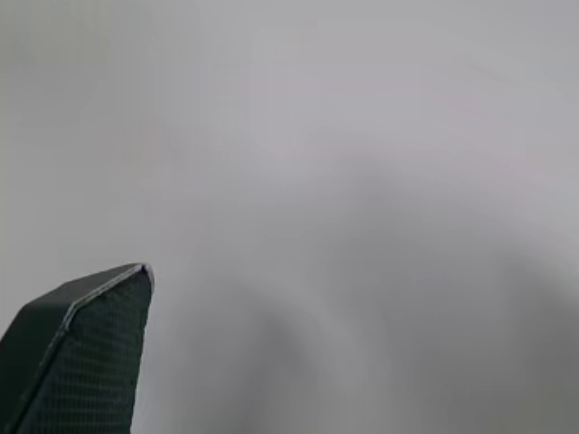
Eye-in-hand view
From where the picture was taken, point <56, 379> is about 6.6cm away.
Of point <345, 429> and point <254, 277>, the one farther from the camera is point <254, 277>.
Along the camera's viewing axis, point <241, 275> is 14.8cm out.
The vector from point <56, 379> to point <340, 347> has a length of 8.3cm.
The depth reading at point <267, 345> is 13.9cm.
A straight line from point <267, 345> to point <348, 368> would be 1.8cm long.
